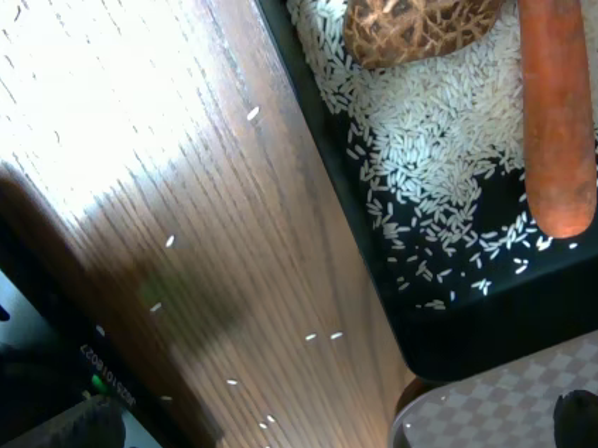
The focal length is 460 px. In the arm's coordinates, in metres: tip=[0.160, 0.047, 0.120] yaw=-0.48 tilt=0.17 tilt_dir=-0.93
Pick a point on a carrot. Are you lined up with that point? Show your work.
Carrot: at (560, 171)
Spot straight below the gripper: (293, 183)
Error right in the image ~ 0.109 m
Error up in the image ~ 0.012 m
Image right, in the arm's axes = (cos(yaw), sin(yaw)) = (cos(-0.48), sin(-0.48)) = (0.887, -0.462)
Image up, in the arm's axes = (-sin(yaw), cos(yaw)) = (0.462, 0.887)
Move = error right * image right + error up * image up = 0.109 * (0.887, -0.462) + 0.012 * (0.462, 0.887) = (0.102, -0.040) m
Goal = tip + move = (0.160, 0.047) + (0.102, -0.040) = (0.262, 0.007) m
Distance to move = sqrt(0.102**2 + (-0.040)**2) = 0.110 m
Lined up (within 0.02 m)? 0.110 >= 0.02, so no
